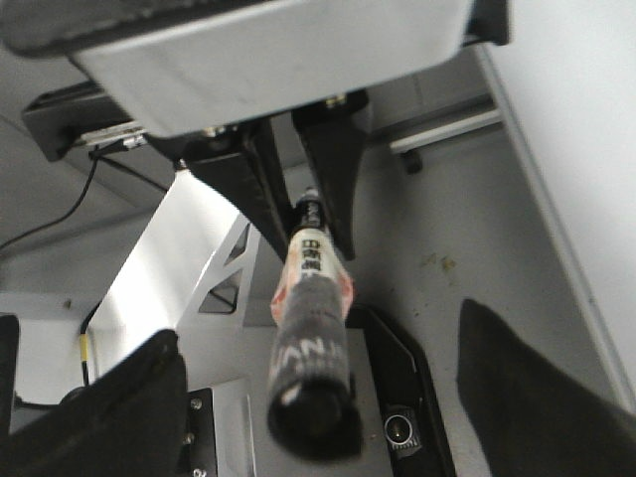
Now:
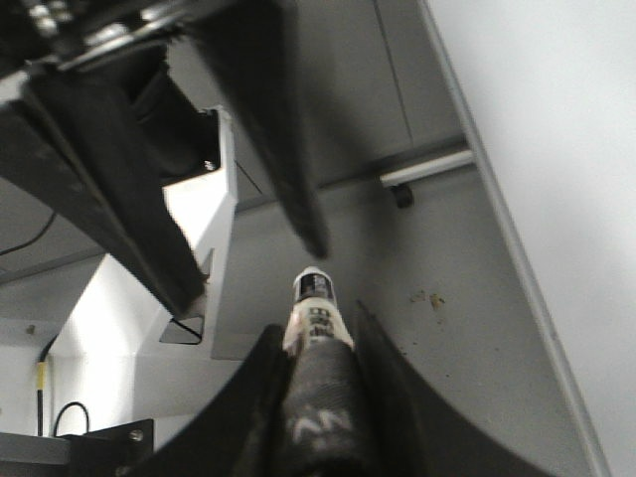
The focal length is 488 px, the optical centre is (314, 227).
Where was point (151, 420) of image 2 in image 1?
[208, 389]
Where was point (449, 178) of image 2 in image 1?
[459, 142]
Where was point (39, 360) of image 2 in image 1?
[79, 333]
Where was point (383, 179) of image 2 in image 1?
[392, 146]
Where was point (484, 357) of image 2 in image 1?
hidden
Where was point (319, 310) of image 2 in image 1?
moved
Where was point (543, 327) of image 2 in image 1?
[580, 294]
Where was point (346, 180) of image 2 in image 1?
hidden
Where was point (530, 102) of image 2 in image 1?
[569, 73]
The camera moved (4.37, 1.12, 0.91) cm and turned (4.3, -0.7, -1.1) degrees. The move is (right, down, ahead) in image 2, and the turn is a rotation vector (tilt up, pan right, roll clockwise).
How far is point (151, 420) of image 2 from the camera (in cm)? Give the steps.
In image 1: (208, 389)
Lens distortion: small
Corrected for the turn = (208, 389) rotated by (-4.3, 0.7, 1.1) degrees = (208, 428)
Shift in x = 208 - 151 = 57 px
Pixels from centre = 208 - 314 = -106 px
Depth = (focal length * move right - pixels from centre * move ahead) / shift = (488 * 4.37 - (-106) * 0.91) / 57 = (2132.56 - (-96.46)) / 57 = 2229.02 / 57 = 39.1 cm
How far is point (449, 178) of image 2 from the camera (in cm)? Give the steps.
In image 1: (459, 142)
Lens distortion: small
Corrected for the turn = (459, 142) rotated by (-4.3, 0.7, 1.1) degrees = (465, 182)
Shift in x = 465 - 449 = 16 px
Pixels from centre = 465 - 314 = 151 px
Depth = (focal length * move right - pixels from centre * move ahead) / shift = (488 * 4.37 - 151 * 0.91) / 16 = (2132.56 - 137.41) / 16 = 1995.15 / 16 = 124.7 cm
